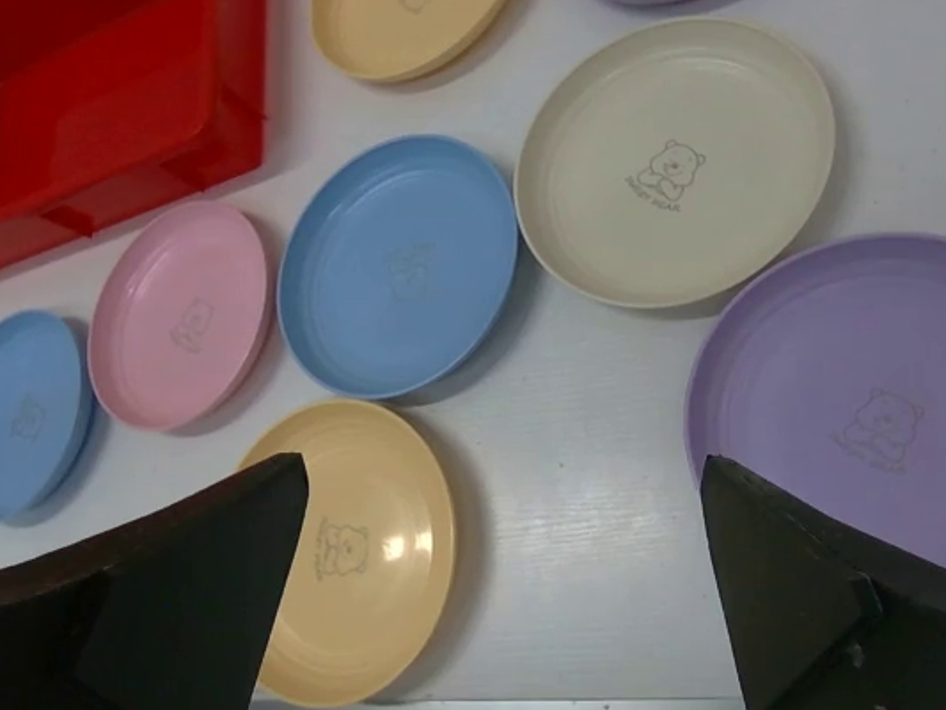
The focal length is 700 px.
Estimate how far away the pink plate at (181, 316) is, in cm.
59.0
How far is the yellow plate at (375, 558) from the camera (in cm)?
45.4
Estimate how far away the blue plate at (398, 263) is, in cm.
50.4
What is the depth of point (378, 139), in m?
0.56
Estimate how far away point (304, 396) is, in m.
0.52
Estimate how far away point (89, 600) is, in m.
0.08
